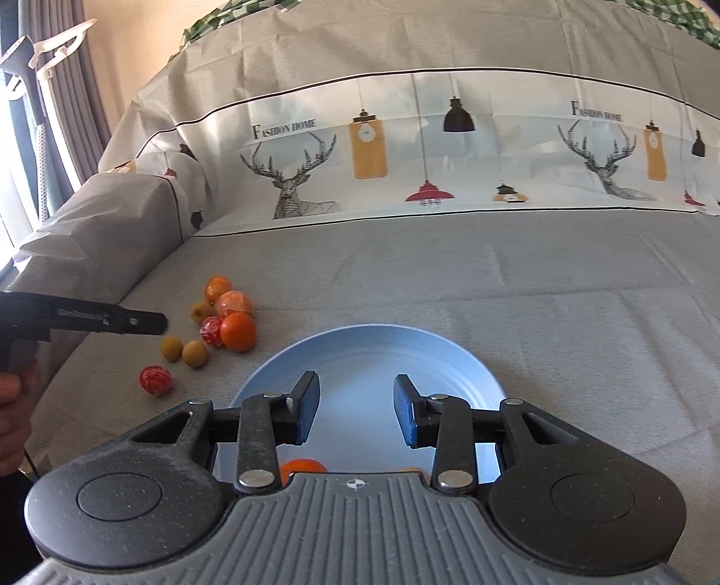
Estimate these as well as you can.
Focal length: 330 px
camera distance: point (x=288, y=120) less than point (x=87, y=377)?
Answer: No.
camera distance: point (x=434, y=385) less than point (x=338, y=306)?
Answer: Yes.
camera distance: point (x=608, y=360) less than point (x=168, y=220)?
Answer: Yes.
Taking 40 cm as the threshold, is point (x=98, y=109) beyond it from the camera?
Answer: Yes.
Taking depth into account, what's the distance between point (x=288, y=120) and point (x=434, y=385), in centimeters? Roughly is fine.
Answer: Around 54 cm.
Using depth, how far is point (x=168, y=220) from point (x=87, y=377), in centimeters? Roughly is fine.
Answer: Around 29 cm.
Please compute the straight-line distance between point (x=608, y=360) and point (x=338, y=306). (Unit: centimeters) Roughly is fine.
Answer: Around 27 cm.
